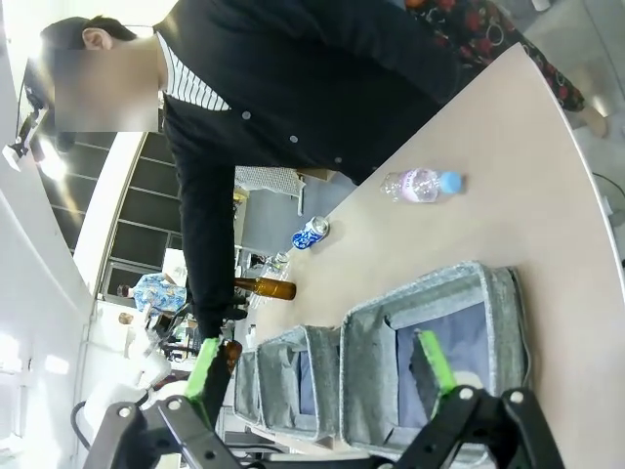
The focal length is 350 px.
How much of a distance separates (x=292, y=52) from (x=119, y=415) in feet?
1.813

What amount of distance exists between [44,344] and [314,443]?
387.5 centimetres

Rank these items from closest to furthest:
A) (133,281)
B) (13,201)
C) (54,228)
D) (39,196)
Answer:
(13,201) < (39,196) < (54,228) < (133,281)

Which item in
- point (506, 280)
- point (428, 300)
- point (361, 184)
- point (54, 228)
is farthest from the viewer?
point (54, 228)

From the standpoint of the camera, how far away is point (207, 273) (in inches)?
32.77

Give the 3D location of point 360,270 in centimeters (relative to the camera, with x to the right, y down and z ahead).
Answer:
(9.9, 5.6, 70.4)

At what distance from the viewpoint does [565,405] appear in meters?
0.266

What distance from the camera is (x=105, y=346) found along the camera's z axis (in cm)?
491.6

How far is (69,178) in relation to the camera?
4.990 metres

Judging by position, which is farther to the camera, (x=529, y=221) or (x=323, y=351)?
(x=323, y=351)

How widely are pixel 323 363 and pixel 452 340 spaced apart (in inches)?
10.06

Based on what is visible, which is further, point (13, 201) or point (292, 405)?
point (13, 201)

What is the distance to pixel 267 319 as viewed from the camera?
1.186m

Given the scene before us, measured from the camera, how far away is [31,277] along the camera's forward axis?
2.626m

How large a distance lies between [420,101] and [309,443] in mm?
782

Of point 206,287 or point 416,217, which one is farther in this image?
point 206,287

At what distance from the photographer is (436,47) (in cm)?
50.4

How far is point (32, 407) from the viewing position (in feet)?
8.345

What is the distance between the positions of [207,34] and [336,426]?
0.704 meters

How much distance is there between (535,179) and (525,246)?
85 mm

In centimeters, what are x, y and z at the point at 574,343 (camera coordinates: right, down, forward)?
(27.1, 10.4, 28.0)

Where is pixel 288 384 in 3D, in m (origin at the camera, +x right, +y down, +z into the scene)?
(-0.059, 0.360, 0.841)

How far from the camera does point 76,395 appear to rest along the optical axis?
4310 mm
